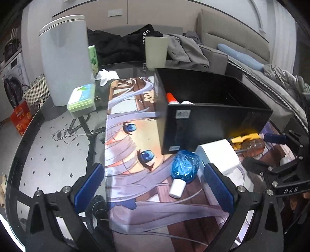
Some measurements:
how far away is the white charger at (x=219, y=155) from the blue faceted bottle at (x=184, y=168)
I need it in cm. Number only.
4.2
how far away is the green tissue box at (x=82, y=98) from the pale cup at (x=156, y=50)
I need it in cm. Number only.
29.1
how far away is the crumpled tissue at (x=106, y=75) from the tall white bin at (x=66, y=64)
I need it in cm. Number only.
14.6
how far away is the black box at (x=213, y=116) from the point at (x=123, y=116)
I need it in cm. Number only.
14.5
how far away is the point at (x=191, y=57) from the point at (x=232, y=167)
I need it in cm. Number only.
91.9
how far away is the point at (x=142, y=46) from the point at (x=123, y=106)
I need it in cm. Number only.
69.1
